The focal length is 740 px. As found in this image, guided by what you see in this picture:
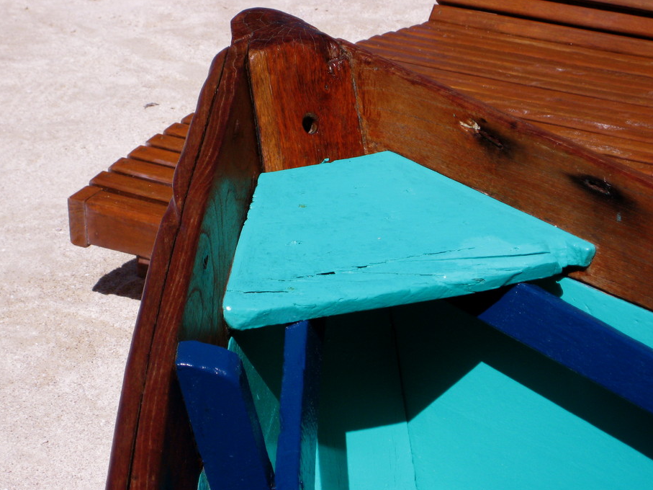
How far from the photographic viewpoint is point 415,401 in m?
1.81

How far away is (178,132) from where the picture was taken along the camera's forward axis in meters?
2.90

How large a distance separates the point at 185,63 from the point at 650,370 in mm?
4496

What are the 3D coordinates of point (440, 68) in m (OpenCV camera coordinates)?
(0.41, -0.64, 2.66)

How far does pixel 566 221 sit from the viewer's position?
54.4 inches

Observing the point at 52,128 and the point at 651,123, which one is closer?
the point at 651,123

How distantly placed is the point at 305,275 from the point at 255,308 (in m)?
0.11

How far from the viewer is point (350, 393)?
1807 mm

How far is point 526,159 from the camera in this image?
1.39m

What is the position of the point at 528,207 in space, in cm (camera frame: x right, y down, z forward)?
(39, -7, 143)

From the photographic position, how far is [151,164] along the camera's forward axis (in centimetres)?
268

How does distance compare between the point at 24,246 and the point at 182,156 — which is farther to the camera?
the point at 24,246

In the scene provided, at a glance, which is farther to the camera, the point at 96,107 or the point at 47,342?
the point at 96,107

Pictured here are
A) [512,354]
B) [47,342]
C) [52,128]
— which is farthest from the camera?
[52,128]

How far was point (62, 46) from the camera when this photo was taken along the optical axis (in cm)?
531

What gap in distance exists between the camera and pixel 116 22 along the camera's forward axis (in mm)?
5729

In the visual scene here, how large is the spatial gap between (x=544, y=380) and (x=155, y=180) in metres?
1.55

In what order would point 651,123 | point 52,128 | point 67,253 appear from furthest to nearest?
point 52,128 > point 67,253 > point 651,123

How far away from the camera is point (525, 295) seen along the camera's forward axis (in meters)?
1.30

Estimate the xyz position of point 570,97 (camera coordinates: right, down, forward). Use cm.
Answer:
(80, -48, 240)

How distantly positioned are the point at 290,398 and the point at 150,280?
0.28 m

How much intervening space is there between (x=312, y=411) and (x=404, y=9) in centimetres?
526

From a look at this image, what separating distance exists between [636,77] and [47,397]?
2357 mm
